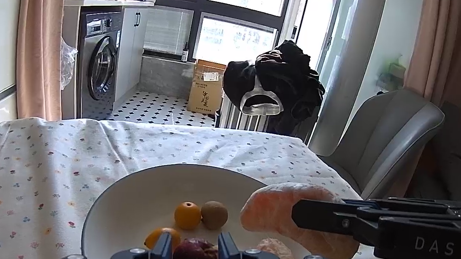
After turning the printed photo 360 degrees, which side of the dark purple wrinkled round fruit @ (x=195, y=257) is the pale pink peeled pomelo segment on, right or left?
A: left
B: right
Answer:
B
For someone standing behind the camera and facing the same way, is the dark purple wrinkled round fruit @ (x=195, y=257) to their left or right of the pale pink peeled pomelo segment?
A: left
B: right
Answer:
A
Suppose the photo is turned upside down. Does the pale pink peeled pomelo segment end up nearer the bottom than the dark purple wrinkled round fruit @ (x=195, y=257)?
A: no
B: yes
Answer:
B
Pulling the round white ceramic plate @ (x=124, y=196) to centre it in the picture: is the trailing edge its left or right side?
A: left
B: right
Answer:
A
